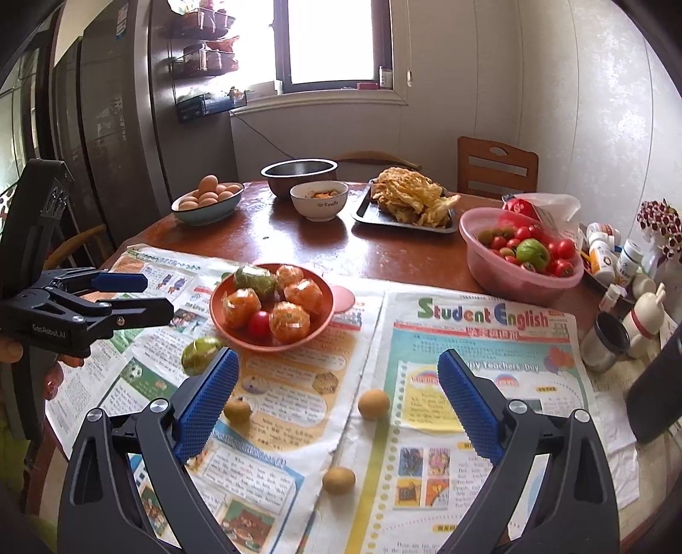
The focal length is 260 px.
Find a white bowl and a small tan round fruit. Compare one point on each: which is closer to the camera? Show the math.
White bowl: at (313, 208), depth ≈ 46.7 cm
Small tan round fruit: at (375, 402), depth ≈ 19.4 cm
Depths: 19.4 < 46.7
Closer to the camera: small tan round fruit
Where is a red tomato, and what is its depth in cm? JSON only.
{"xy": [259, 324], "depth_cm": 26.1}
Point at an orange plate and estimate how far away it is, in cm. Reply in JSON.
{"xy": [240, 337], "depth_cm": 26.3}
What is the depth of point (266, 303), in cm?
30.6
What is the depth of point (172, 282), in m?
0.358
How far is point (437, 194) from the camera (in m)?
0.468
